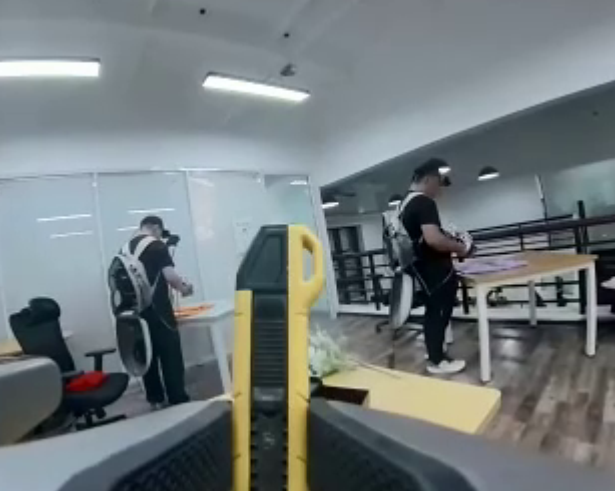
- foreground pick, point (149, 117) vs point (89, 145): point (89, 145)
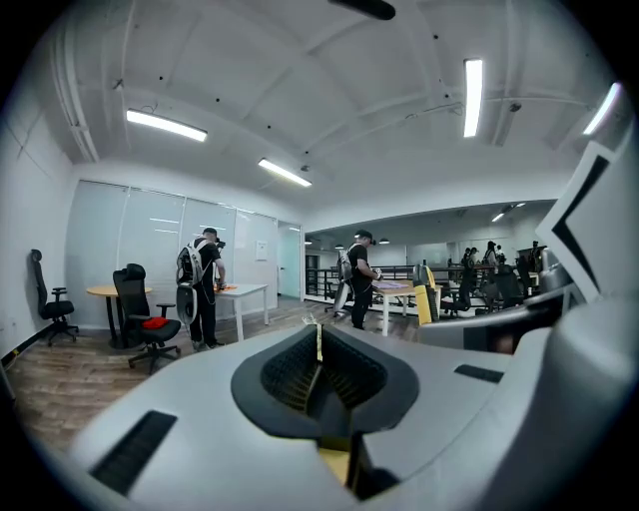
- foreground pick, point (311, 285) vs point (212, 243): point (212, 243)
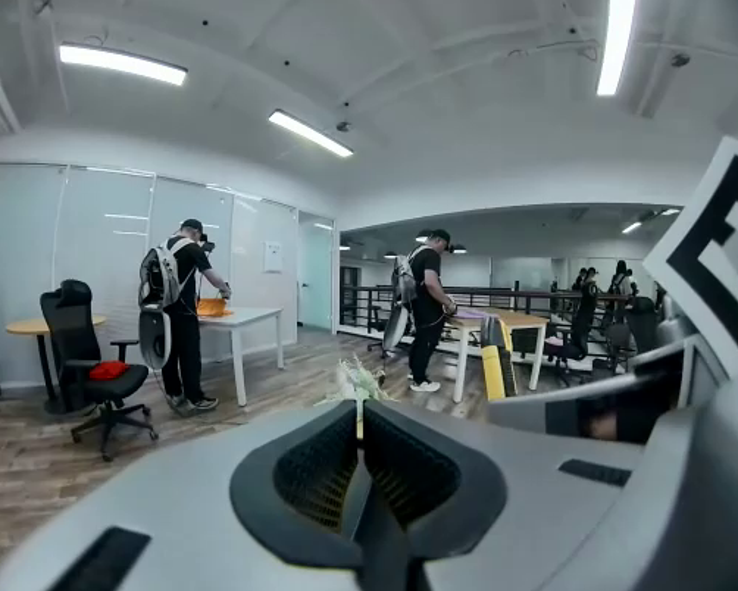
- foreground pick, point (337, 294) vs point (238, 180): point (238, 180)
